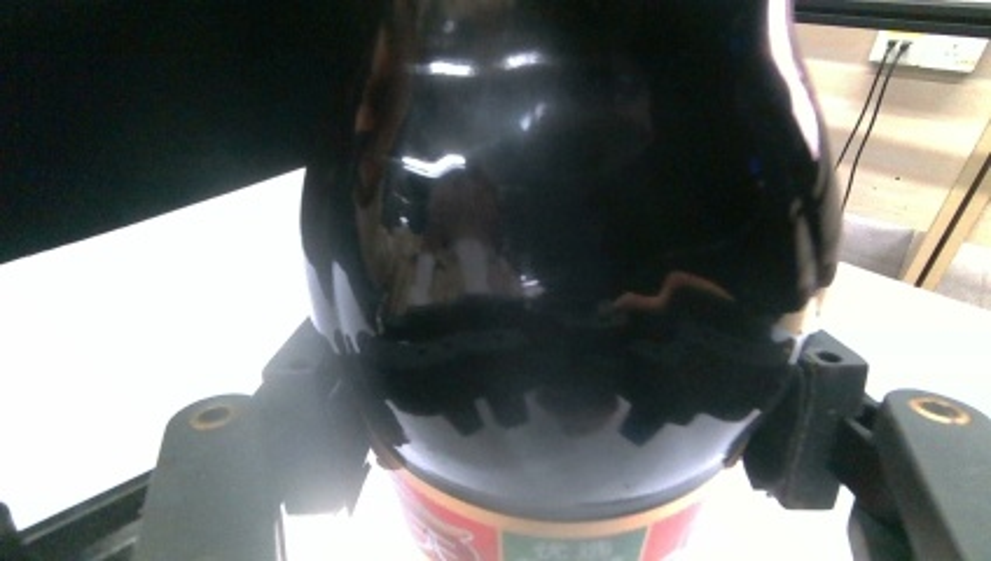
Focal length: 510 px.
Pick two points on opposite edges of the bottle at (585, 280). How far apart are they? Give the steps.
True span ≈ 6.7 cm
Endpoints: (309, 280), (828, 280)
Span in the image = 828 - 309 = 519 px
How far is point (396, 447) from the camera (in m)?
0.07
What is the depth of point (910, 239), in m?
1.22
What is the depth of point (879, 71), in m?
1.03
